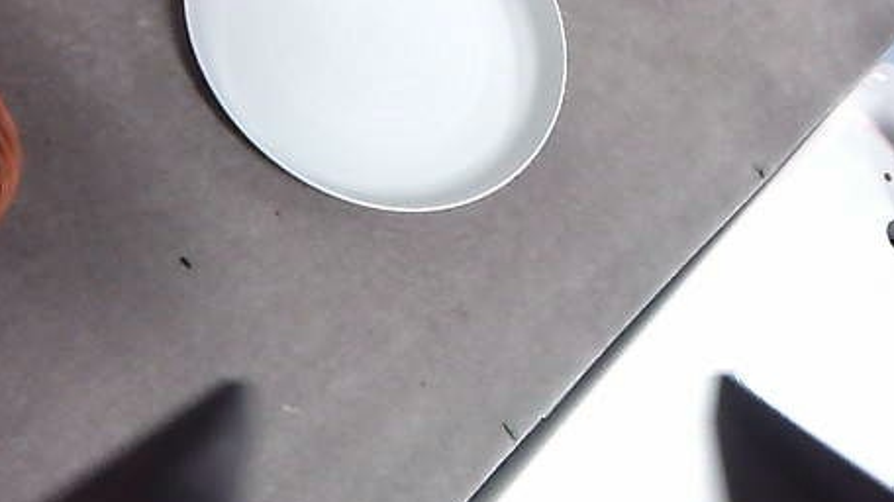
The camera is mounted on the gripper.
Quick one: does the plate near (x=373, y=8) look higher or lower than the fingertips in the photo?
Higher.
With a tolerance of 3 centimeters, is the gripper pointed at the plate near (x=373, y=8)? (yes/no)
No.
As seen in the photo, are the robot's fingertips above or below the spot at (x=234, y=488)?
Above.
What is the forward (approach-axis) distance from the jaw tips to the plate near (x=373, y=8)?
0.327 meters.
